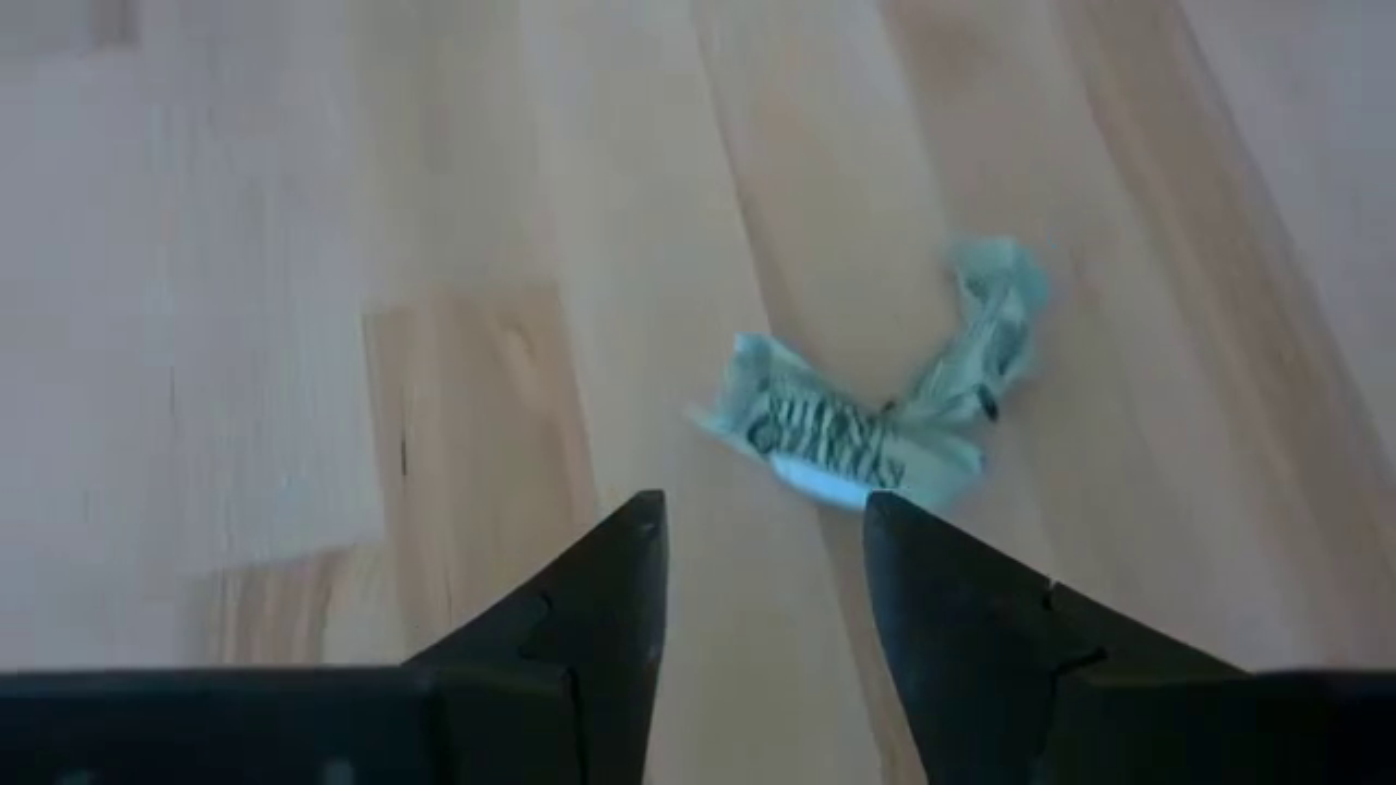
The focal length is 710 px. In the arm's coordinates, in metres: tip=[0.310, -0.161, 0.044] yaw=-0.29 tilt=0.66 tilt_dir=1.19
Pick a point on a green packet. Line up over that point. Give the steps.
Green packet: at (845, 450)
Where the gripper would land: (742, 547)
Gap right in the picture ~ 0.019 m
Gap up in the picture ~ 0.017 m
Picture right, in the arm's axes = (cos(yaw), sin(yaw)) = (cos(-0.29), sin(-0.29)) = (0.958, -0.286)
Picture up, in the arm's axes = (-sin(yaw), cos(yaw)) = (0.286, 0.958)
Move = gap right * picture right + gap up * picture up = 0.019 * (0.958, -0.286) + 0.017 * (0.286, 0.958) = (0.023, 0.011) m
Goal = tip + move = (0.310, -0.161) + (0.023, 0.011) = (0.333, -0.150) m
Distance to move = sqrt(0.023**2 + 0.011**2) = 0.025 m
Lined up before moving (within 0.02 m)? 0.025 >= 0.02, so no
